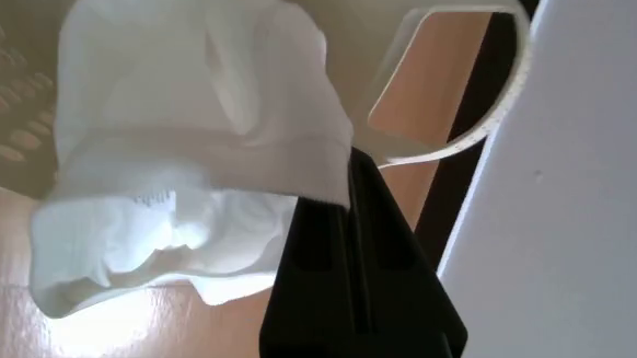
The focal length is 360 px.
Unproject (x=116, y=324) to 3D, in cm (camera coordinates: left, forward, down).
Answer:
(33.3, 58.4, 24.0)

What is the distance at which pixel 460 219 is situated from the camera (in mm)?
777

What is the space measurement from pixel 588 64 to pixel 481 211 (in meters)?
0.319

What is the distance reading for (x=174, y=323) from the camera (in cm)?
62.7

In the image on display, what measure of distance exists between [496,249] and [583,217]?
0.166 meters

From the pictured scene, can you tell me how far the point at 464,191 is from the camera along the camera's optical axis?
30.32 inches

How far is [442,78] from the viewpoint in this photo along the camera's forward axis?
28.30 inches

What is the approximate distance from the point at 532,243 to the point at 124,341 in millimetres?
726

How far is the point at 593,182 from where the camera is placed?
56.9 centimetres

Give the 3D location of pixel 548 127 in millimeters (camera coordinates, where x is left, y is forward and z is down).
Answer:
(-412, 642, -92)

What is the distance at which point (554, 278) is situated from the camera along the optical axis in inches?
23.57

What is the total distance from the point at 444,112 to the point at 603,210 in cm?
32.5

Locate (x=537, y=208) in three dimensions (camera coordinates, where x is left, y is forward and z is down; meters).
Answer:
(-0.390, 0.639, 0.052)

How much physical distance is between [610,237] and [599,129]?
169 mm

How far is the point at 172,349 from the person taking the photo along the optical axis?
64.2cm

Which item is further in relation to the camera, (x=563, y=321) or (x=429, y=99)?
(x=429, y=99)

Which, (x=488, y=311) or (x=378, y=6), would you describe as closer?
(x=378, y=6)

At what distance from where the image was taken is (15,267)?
1.621 ft

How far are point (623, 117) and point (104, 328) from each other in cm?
87.9

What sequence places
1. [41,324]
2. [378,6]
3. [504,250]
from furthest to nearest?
[504,250], [41,324], [378,6]

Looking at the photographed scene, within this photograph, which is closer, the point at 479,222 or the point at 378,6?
the point at 378,6

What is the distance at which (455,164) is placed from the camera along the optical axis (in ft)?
2.575

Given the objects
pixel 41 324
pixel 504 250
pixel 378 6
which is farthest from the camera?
pixel 504 250
